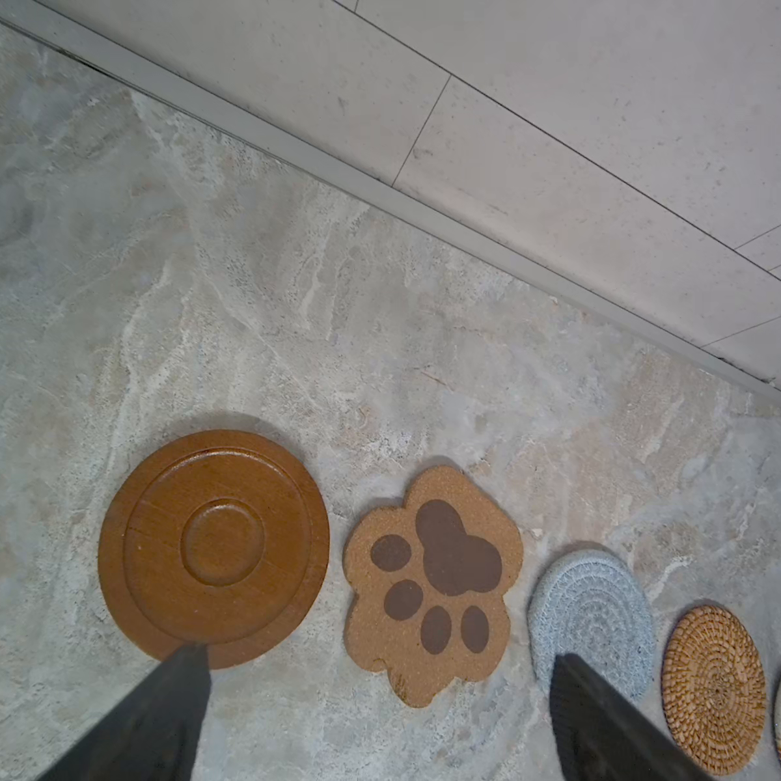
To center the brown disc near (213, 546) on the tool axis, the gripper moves 88 mm left and 71 mm down.
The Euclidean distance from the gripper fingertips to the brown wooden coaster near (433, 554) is 175 mm.
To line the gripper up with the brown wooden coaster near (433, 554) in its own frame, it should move 29 mm right and 106 mm down.
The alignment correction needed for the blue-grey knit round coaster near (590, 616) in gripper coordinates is 140 mm right and 165 mm down.
